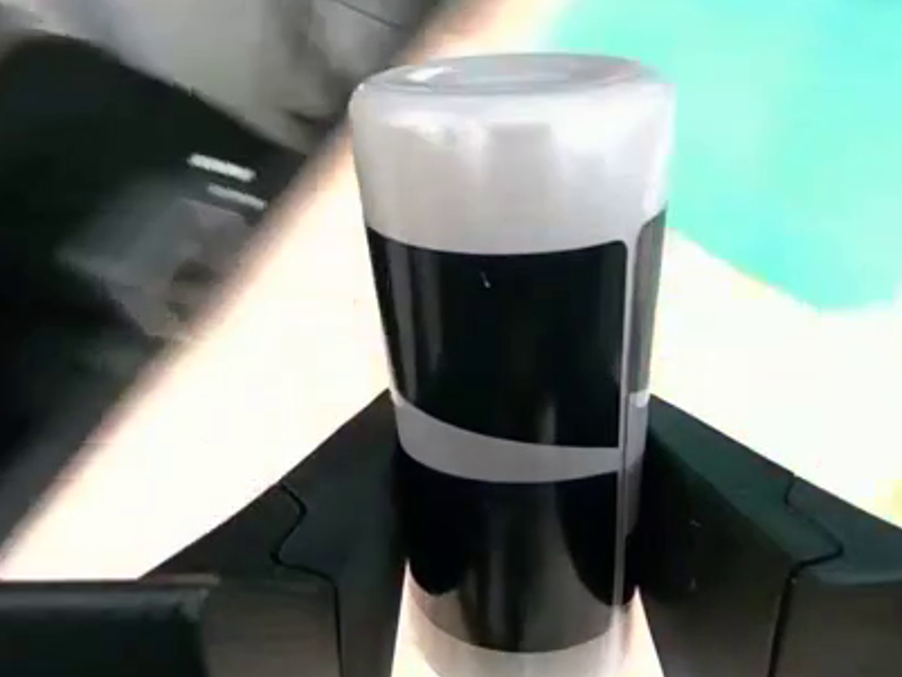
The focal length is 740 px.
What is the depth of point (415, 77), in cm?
7.7
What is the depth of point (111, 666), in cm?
3.7
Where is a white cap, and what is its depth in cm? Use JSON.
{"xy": [513, 142], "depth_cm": 6.3}
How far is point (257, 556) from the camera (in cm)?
6.1
